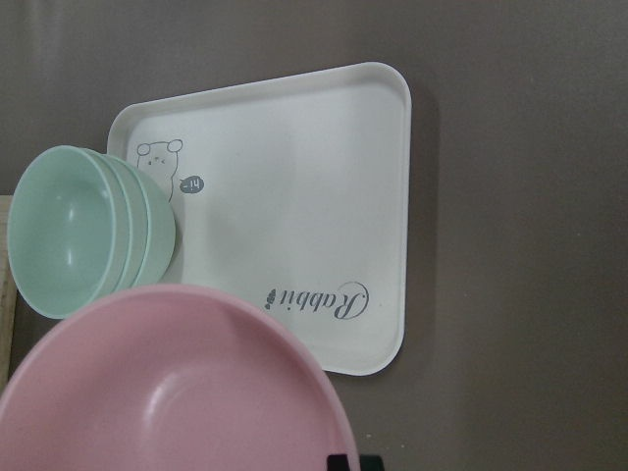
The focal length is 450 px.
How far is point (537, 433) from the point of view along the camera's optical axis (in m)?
0.267

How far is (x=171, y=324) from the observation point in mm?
182

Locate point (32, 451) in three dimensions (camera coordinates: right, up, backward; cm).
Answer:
(-10.6, -8.2, -16.9)

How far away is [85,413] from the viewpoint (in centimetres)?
18.4

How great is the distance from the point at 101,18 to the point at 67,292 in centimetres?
30.7

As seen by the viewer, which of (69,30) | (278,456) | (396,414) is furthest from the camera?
(69,30)

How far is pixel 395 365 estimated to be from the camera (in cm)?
31.0

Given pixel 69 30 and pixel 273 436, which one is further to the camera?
pixel 69 30

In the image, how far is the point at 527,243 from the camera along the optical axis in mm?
279

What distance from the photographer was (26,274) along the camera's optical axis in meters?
0.375

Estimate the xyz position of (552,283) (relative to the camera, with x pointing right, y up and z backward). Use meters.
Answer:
(0.142, -0.029, -0.271)

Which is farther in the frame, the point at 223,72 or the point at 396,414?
the point at 223,72

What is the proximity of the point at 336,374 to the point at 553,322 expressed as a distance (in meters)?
0.149

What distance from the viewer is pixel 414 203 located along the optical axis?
0.314m

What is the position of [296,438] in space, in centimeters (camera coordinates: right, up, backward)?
(-0.7, -8.1, -18.0)

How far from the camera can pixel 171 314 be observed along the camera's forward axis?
0.178 m

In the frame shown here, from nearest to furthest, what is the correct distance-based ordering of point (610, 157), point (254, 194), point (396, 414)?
point (610, 157)
point (396, 414)
point (254, 194)

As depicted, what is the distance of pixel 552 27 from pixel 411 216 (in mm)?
146

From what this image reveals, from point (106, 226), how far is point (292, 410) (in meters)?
0.293

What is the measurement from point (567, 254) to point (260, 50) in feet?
0.938

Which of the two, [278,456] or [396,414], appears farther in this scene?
[396,414]

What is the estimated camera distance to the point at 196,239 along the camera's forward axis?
0.402 metres

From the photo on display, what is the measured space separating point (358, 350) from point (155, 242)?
0.580 feet
